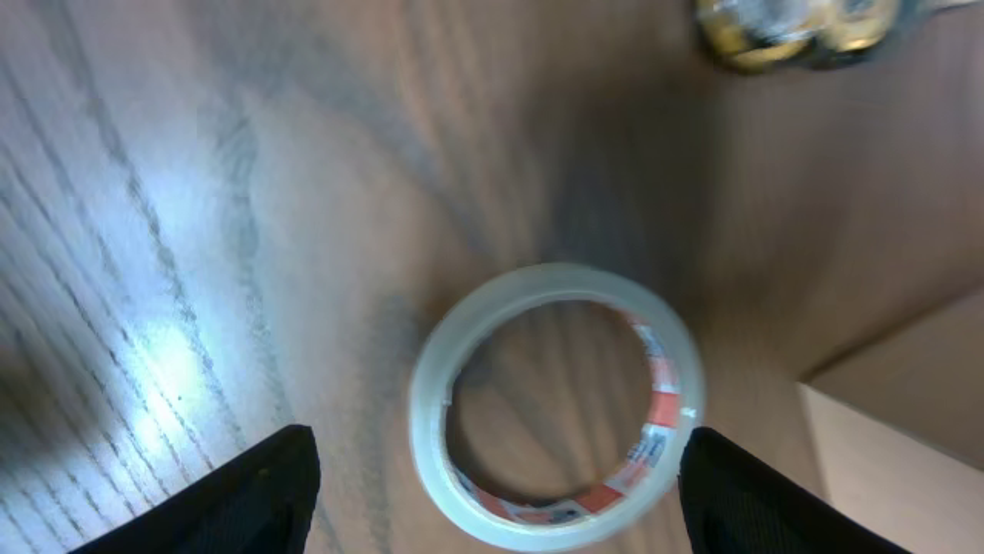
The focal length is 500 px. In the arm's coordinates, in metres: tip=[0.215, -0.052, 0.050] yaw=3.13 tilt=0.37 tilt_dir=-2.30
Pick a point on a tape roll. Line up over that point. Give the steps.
Tape roll: pixel (555, 528)
Going straight down, the gripper lands at: (443, 352)
Offset right in the image ≈ 0.038 m
Offset up in the image ≈ -0.066 m
Image right, in the arm's axes = (cos(yaw), sin(yaw)) = (cos(3.13), sin(3.13)) = (-1.000, 0.012)
Image up, in the arm's axes = (-sin(yaw), cos(yaw)) = (-0.012, -1.000)
Move = offset right × image right + offset up × image up = 0.038 × (-1.000, 0.012) + (-0.066) × (-0.012, -1.000) = (-0.037, 0.066) m
Target = tip + move = (0.215, -0.052) + (-0.037, 0.066) = (0.178, 0.014) m
Length of the move = √((-0.037)² + 0.066²) = 0.076 m
Lined up already (within 0.02 m)? 0.076 ≥ 0.02, so no
